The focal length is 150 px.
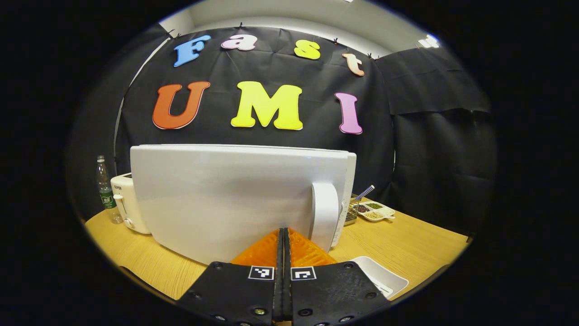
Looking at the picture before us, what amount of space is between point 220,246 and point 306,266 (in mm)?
112

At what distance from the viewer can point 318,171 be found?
132 millimetres

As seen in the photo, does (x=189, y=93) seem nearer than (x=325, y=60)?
Yes

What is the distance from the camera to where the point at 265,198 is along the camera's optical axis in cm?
12.9

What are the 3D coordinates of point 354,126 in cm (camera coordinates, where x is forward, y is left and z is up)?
(73.0, -37.8, 24.9)

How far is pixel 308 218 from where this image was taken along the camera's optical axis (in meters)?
0.136

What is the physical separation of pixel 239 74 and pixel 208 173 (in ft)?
2.373

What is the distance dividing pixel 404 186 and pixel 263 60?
125.8 centimetres

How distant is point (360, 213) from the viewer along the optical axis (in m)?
0.429

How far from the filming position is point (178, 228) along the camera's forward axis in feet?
0.392

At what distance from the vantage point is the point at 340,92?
2.364ft

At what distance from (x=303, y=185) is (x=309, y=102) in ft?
2.221

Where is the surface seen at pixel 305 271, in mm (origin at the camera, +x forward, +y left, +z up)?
(60, -10, -68)

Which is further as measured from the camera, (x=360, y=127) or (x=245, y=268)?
(x=360, y=127)

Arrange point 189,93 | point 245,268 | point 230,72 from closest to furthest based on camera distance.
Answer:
point 245,268
point 189,93
point 230,72

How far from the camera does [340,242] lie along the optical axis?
11.42 inches

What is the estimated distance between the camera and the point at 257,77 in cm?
60.2

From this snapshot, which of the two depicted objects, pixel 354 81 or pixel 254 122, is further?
pixel 354 81

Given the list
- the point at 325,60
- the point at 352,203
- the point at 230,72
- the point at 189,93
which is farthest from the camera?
the point at 325,60

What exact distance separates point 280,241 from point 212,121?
627 millimetres

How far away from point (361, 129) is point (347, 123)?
0.106 meters

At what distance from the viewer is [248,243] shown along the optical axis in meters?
0.132

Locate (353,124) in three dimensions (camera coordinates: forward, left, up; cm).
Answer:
(72.8, -37.2, 25.8)
